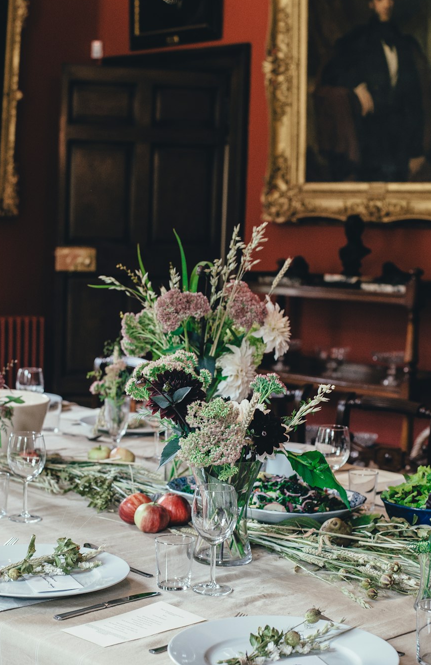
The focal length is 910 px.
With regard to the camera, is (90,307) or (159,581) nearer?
(159,581)

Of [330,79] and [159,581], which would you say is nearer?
[159,581]

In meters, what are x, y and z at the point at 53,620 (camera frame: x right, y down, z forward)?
(-0.24, 0.42, 1.32)

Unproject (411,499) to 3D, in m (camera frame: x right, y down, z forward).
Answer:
(0.40, 0.34, 1.84)

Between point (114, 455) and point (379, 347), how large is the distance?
2.61 m

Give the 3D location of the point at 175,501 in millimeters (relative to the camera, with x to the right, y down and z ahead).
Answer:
(-81, 340, 1829)

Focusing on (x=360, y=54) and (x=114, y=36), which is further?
(x=114, y=36)

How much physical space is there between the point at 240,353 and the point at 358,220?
270 cm

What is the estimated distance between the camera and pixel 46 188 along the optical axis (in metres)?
5.67

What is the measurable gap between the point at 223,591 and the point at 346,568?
0.76ft

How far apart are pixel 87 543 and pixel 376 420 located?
329 cm

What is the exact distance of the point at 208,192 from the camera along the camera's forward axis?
5272 millimetres

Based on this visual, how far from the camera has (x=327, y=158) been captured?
473 centimetres

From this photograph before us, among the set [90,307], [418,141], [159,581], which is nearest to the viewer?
[159,581]

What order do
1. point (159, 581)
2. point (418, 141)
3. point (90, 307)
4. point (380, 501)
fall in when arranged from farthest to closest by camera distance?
point (90, 307) → point (418, 141) → point (380, 501) → point (159, 581)

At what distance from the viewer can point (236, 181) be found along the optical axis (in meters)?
5.20

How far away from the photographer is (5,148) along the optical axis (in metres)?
5.35

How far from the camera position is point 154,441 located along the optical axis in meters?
2.68

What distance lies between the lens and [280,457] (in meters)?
2.26

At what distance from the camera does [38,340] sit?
5.56 m

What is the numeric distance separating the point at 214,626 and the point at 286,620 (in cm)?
11

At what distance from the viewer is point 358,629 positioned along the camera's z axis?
4.16 ft

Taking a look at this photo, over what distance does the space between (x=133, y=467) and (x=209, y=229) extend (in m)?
3.22
